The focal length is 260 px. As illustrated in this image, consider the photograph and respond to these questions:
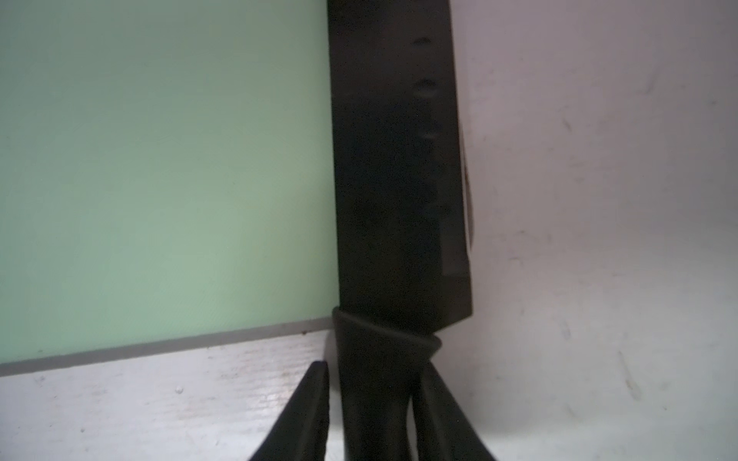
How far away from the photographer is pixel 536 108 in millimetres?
91

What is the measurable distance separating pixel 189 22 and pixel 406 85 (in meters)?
0.083

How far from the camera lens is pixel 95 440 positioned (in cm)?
10.5

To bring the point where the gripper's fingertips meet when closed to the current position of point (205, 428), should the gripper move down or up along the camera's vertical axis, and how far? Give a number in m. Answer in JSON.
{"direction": "down", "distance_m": 0.023}

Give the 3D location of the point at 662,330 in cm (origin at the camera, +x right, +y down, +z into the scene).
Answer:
(10.4, 3.3, 9.1)

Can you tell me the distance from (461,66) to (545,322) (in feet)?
0.299

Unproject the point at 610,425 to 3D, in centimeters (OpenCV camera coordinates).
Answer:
(8.8, 6.6, 9.3)

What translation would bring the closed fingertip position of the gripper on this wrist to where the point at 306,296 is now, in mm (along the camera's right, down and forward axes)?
(-23, -27, 2)

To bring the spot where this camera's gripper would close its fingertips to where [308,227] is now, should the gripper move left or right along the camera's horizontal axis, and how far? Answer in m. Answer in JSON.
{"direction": "left", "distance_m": 0.023}

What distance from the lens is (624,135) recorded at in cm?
9.0

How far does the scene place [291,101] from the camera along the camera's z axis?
0.309 feet

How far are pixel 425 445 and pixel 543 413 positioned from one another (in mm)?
49

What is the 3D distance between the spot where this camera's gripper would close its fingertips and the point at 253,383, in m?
0.045

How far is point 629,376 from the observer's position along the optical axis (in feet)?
0.303

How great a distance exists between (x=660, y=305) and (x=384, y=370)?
0.100 meters

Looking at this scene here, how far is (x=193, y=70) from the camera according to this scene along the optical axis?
0.313 feet

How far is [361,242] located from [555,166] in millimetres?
73

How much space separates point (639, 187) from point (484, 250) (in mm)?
57

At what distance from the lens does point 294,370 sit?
0.099 meters

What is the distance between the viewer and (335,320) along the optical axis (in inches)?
3.29

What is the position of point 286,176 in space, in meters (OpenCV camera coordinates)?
(-0.030, -0.018, 0.095)

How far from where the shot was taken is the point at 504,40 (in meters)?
0.091
